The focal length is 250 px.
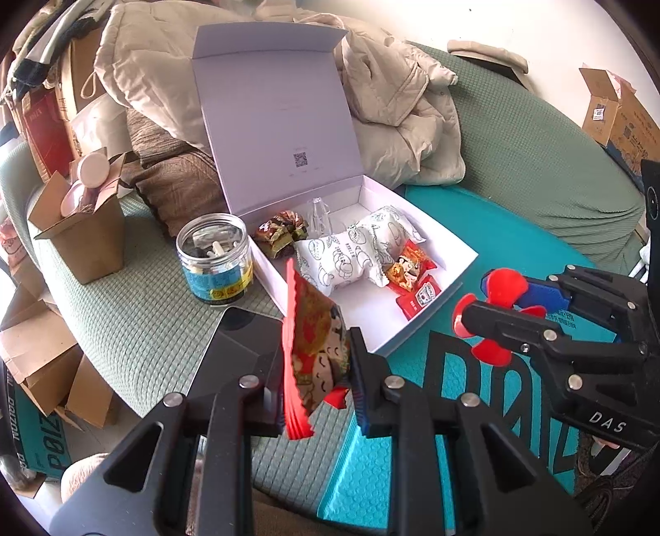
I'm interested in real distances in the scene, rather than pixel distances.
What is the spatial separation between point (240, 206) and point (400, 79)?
406mm

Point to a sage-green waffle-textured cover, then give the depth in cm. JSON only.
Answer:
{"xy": [136, 321], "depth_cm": 23.8}

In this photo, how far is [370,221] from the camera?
32.8 centimetres

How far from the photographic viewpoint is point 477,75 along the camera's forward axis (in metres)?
0.38

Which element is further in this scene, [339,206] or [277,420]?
[339,206]

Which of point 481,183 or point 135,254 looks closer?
point 135,254

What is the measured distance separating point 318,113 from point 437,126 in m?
0.26

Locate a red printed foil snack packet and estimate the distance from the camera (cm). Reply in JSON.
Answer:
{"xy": [316, 351], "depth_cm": 9.1}

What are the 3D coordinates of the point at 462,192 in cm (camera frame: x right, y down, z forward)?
(34.0, -18.9, 54.6)

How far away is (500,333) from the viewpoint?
0.12 metres

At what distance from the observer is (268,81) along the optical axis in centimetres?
28.4

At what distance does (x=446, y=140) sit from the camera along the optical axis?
494 mm

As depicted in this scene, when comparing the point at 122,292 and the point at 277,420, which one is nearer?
the point at 277,420

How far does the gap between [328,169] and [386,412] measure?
0.35m

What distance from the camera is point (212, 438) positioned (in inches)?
2.01

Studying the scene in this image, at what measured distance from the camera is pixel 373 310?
0.946 ft

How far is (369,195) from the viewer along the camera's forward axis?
1.310ft

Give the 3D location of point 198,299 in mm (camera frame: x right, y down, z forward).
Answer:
(-150, 36, 273)

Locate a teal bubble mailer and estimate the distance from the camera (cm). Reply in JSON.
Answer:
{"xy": [507, 247], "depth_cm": 42.3}

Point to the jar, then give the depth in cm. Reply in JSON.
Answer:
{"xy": [215, 259], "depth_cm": 22.7}

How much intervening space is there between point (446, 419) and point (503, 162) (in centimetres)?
65.4
